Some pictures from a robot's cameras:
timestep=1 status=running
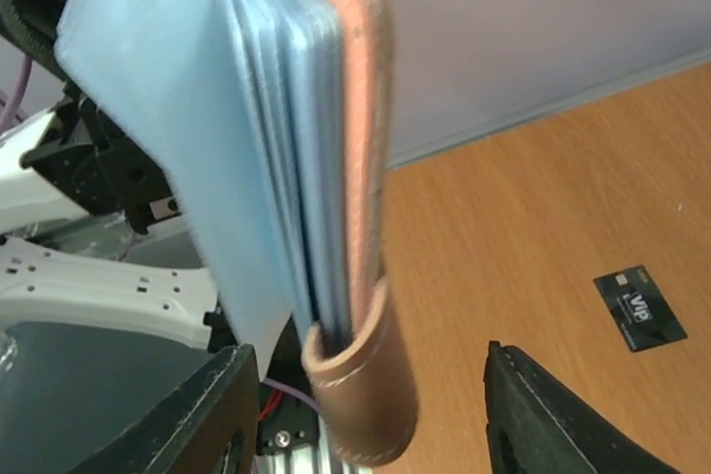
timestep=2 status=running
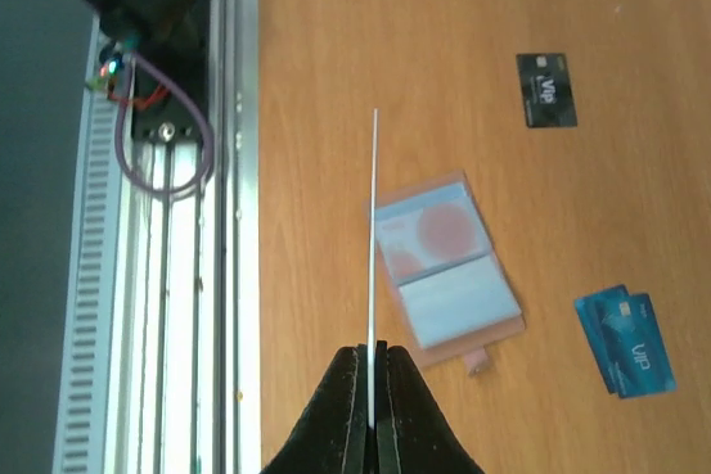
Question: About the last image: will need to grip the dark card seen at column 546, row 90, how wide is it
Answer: I'd put it at 5.3 centimetres.

